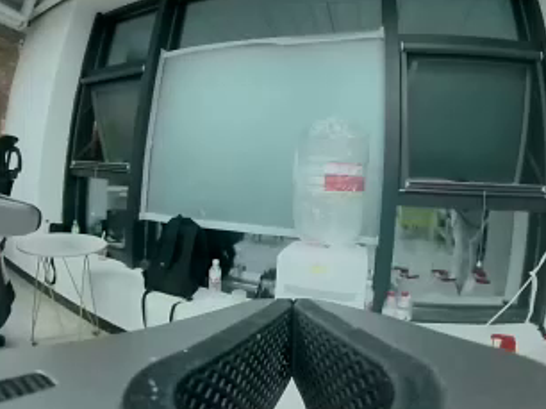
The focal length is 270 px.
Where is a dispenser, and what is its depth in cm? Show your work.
Position in the image: (323, 270)
Opposite edges: (278, 271), (368, 277)
Size in pixels = √((368 − 278)² + (277 − 271)²) = 90 px
Actual size ≈ 29.8 cm
Distance = focal length × actual size / size in pixels = 270 × 29.8 / 90 = 89.4 cm
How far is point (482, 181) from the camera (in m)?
1.324
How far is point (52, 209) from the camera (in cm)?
188.4
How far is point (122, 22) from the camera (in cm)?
220.9
